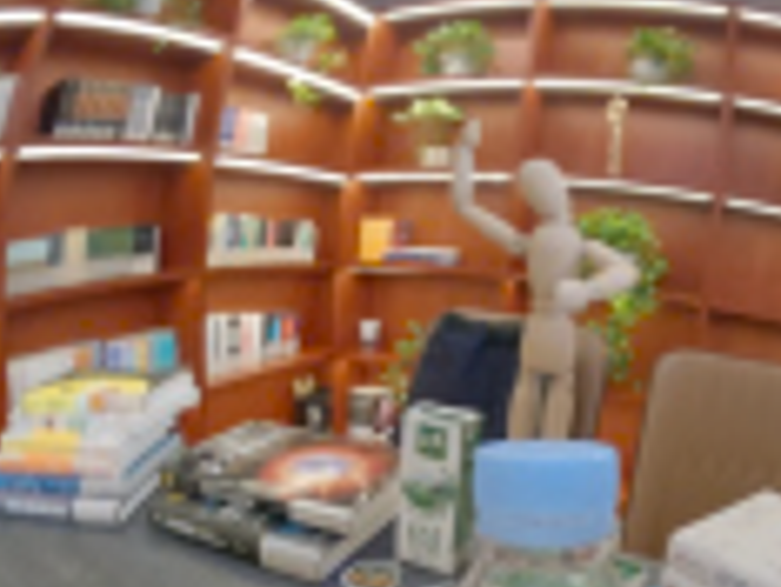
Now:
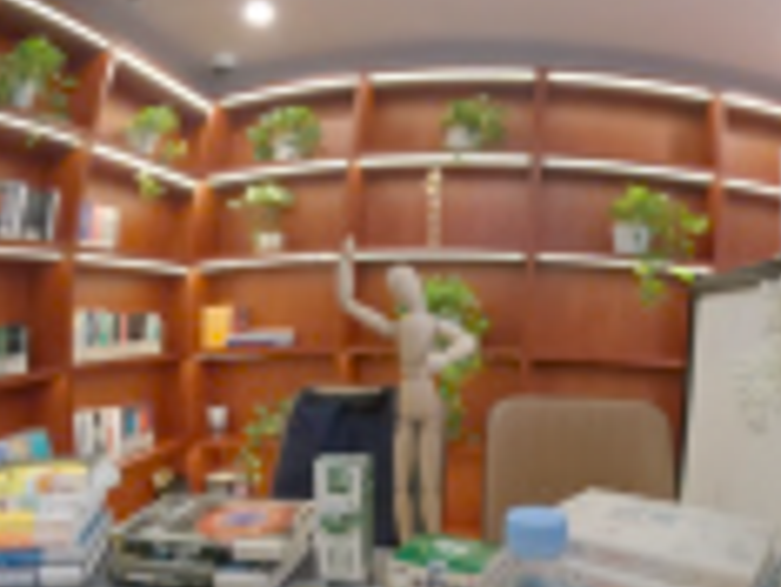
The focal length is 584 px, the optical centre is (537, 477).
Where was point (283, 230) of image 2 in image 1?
[451, 146]
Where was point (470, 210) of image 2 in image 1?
[655, 143]
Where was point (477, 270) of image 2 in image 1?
[659, 206]
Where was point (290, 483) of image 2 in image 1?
hidden
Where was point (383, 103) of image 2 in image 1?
[563, 26]
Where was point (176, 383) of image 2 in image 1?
[327, 293]
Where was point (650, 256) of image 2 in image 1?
out of view
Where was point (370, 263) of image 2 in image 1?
hidden
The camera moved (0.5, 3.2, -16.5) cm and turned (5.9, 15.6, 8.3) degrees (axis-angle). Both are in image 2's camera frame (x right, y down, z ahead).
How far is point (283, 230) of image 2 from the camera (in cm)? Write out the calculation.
In image 1: (451, 146)
Lens distortion: too large to triangulate
Estimated depth: about 232.3 cm
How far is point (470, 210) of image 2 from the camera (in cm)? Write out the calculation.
In image 1: (655, 143)
Lens distortion: too large to triangulate
Estimated depth: about 233.3 cm
